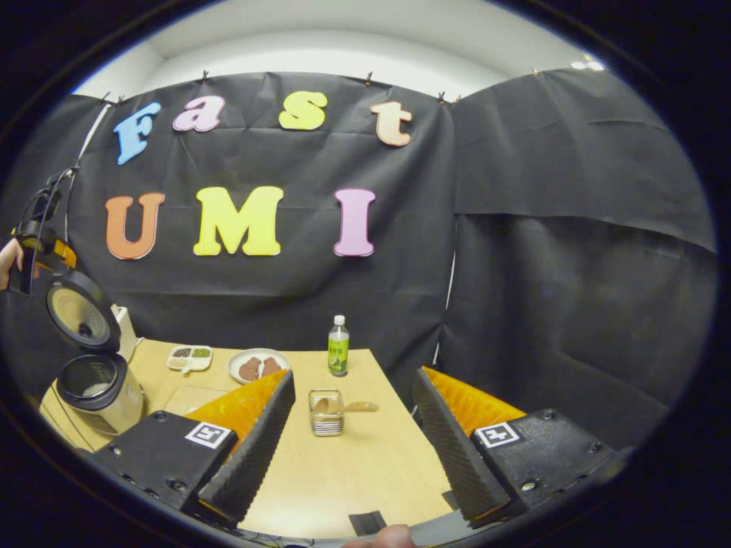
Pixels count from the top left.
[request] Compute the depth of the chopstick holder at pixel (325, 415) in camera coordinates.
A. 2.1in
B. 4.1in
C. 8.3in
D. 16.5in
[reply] D.
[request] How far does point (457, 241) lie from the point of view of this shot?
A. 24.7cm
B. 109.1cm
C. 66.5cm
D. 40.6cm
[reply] B.
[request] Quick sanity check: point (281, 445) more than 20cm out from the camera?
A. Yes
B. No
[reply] A.
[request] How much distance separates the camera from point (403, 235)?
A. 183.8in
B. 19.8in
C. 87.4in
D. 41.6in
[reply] D.
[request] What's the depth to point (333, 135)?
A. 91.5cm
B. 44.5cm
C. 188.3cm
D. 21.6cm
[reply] A.
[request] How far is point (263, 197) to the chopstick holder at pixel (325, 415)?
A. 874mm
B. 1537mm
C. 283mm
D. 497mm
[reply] A.
